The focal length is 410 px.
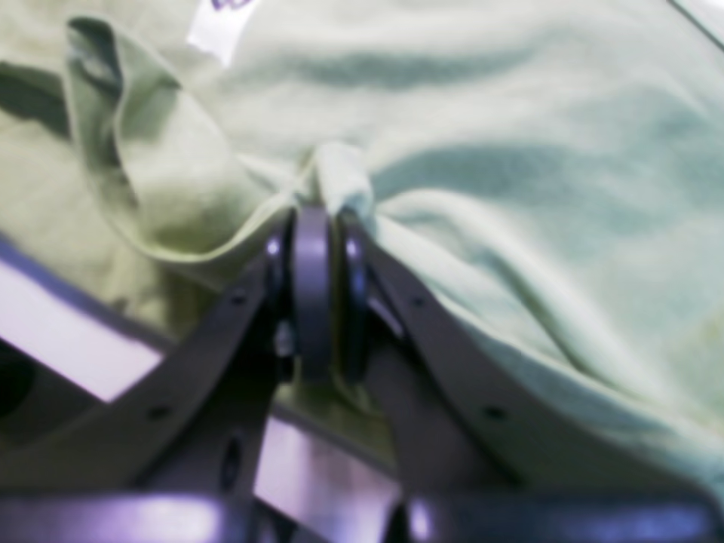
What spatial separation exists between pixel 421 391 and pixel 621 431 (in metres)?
0.096

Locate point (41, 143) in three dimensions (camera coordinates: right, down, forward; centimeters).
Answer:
(-14.4, -5.7, 17.3)

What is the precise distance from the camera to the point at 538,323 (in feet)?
0.499

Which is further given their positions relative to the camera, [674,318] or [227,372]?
[674,318]

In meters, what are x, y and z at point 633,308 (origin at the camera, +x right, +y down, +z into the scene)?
(0.097, 0.013, 0.156)

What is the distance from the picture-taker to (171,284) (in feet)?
0.506

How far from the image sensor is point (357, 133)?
0.167 m

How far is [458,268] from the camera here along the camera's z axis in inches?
6.05

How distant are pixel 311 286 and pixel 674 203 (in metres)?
0.143

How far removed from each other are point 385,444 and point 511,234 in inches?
3.49

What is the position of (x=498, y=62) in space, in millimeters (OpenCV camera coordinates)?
(54, -84, 170)

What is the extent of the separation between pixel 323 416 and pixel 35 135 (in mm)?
179

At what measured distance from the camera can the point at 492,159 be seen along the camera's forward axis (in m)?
0.162

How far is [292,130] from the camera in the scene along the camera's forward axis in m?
0.168

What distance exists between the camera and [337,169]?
15.0cm

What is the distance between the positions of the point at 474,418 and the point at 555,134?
133mm

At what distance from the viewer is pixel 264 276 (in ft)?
0.354

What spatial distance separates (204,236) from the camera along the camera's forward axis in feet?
0.490

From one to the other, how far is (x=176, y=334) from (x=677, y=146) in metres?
0.201

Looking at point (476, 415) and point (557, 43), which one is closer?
point (476, 415)
